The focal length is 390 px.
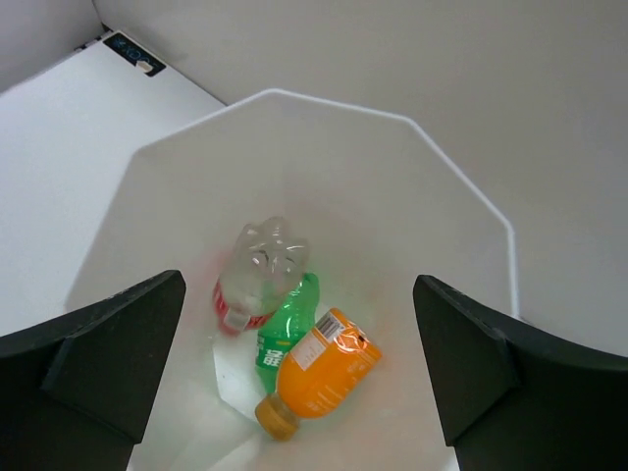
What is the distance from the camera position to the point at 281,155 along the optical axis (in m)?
0.263

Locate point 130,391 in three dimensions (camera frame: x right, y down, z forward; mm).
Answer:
(-52, 43, 108)

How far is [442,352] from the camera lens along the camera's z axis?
11.8 centimetres

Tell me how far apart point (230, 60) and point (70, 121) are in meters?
0.255

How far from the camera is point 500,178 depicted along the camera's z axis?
353 millimetres

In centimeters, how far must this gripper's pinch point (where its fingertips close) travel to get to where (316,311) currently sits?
26.7

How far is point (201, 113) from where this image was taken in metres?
0.562

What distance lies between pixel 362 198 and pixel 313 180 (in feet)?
0.127

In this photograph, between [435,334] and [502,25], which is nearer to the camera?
[435,334]

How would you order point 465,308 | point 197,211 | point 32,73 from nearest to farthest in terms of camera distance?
point 465,308 < point 197,211 < point 32,73

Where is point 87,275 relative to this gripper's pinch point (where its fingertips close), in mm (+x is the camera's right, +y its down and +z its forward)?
(-95, -1, 22)

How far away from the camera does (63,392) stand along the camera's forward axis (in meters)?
0.079

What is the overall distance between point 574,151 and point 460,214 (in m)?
0.146

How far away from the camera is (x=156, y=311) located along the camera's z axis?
125mm

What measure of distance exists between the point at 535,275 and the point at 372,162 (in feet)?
0.907

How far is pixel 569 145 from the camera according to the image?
0.294 metres

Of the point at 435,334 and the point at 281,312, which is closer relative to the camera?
the point at 435,334

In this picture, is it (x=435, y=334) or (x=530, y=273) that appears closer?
(x=435, y=334)

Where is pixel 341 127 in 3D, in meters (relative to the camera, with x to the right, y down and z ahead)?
(0.017, -0.070, 0.237)

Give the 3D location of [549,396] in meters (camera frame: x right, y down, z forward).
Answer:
(0.040, 0.027, 0.065)

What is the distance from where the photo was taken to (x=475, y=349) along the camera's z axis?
0.312 ft

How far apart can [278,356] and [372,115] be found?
0.255 metres

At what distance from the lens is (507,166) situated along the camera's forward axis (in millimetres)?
341

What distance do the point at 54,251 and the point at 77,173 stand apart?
0.114 m

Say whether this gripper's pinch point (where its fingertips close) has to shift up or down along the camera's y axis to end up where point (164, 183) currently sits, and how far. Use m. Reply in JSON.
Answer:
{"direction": "up", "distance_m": 0.049}

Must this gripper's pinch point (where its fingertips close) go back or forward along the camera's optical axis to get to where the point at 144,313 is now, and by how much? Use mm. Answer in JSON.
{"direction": "back", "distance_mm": 33}

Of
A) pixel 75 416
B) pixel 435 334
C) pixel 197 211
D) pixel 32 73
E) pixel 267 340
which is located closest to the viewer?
pixel 75 416
